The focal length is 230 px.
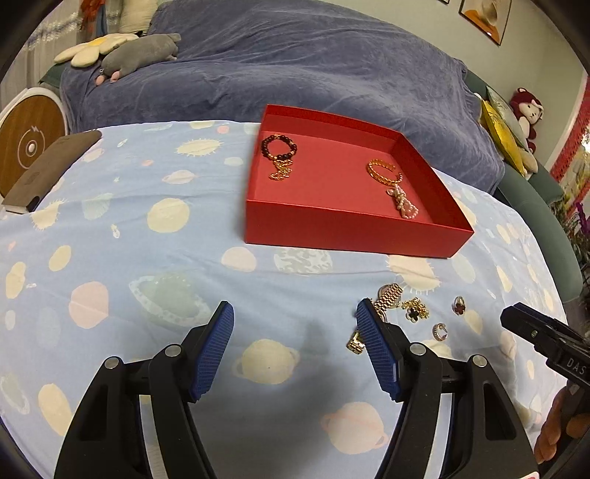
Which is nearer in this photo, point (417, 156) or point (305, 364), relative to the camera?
point (305, 364)

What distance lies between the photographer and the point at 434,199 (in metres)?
0.267

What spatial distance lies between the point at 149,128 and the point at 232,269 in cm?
32.6

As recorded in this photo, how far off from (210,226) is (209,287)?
6.3cm

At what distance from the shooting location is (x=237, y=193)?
23.2 centimetres

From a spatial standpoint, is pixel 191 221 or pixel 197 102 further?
pixel 197 102

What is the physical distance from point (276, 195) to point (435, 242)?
0.585 feet

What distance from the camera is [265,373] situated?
134 mm

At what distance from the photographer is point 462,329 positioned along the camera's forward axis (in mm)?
181

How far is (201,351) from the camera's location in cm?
7.4

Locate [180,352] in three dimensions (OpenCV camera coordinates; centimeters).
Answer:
(-4.3, 3.9, 7.1)

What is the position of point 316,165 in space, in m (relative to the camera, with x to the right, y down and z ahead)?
(0.027, -0.112, 0.296)

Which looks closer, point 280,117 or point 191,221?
point 191,221

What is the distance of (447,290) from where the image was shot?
208 mm

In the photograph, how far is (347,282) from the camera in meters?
0.192

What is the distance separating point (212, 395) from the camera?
0.383 ft

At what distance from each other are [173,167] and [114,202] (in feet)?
0.284

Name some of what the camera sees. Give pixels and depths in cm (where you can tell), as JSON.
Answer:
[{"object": "dark bead bracelet", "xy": [279, 147]}, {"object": "red tray", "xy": [332, 232], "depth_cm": 18.9}, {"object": "gold bangle", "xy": [383, 172]}, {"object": "blue covered sofa", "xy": [295, 66], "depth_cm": 78.6}, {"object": "gold chain", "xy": [280, 171]}, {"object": "hoop earring", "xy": [439, 331]}]
